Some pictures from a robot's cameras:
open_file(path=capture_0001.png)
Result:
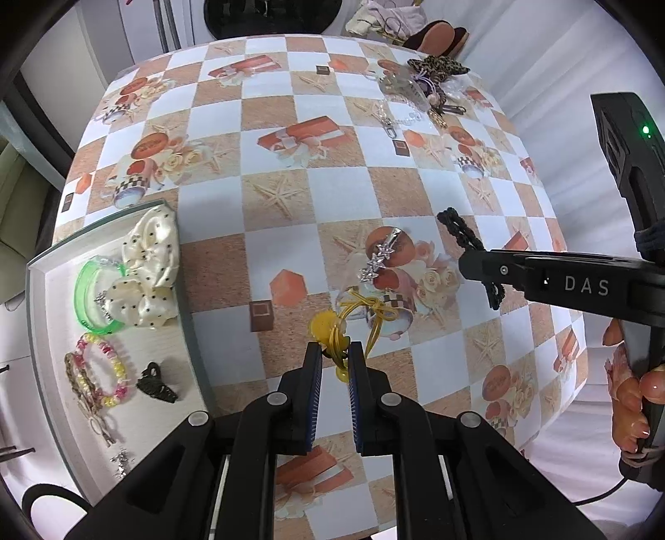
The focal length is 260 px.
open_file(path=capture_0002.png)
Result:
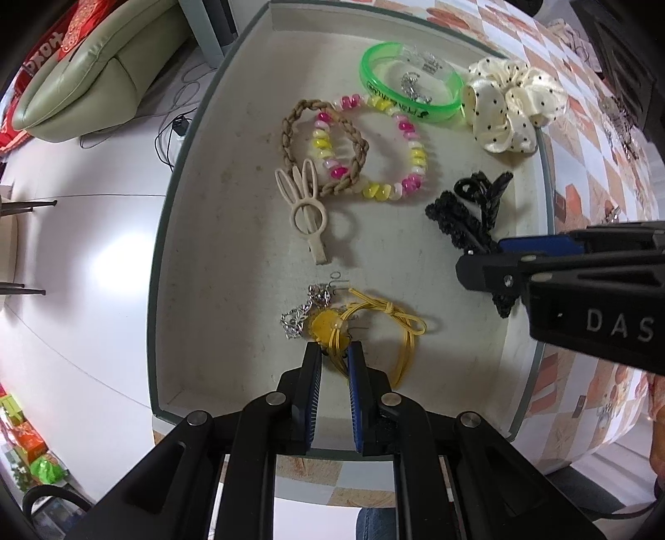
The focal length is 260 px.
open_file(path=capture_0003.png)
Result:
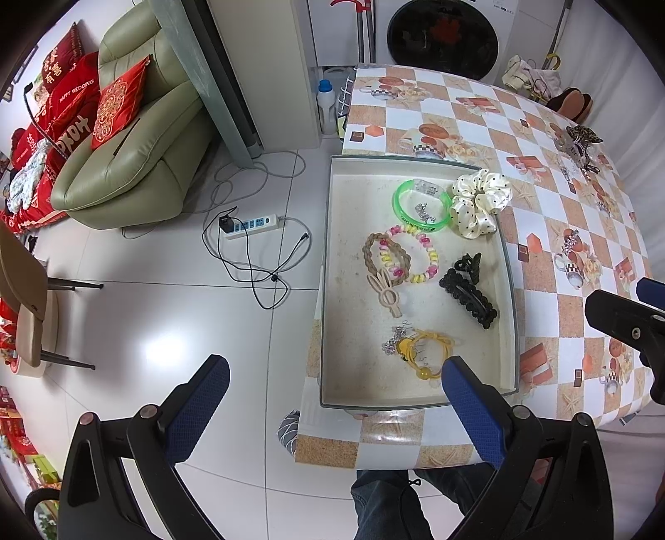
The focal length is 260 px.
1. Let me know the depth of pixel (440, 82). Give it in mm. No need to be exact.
398 millimeters
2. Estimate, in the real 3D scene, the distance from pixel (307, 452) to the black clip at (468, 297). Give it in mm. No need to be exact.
245 millimeters
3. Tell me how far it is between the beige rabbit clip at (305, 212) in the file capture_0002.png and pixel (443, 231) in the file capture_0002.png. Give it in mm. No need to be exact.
76 millimeters
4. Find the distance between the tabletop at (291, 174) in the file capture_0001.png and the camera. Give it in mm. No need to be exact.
238 millimeters
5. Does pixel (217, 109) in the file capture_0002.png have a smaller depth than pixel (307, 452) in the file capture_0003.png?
yes
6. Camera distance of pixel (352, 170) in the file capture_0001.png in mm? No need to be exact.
254 millimeters
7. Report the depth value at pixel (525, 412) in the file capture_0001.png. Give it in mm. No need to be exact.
246 millimeters
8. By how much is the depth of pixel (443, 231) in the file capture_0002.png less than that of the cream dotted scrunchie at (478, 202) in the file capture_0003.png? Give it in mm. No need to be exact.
136 millimeters
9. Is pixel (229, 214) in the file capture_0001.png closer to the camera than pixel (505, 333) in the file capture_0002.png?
no
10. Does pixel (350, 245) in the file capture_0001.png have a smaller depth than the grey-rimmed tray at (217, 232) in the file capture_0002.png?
no
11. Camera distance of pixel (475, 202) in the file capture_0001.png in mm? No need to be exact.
286 millimeters
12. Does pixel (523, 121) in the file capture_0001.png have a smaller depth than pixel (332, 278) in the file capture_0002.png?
no
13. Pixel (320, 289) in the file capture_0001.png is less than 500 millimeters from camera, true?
yes
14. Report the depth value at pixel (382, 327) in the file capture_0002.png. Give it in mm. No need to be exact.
134 millimeters
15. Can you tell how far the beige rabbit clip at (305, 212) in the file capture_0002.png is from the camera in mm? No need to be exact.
124 millimeters
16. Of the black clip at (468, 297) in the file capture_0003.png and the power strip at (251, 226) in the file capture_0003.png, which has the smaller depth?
the black clip
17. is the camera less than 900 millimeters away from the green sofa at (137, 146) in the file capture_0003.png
yes
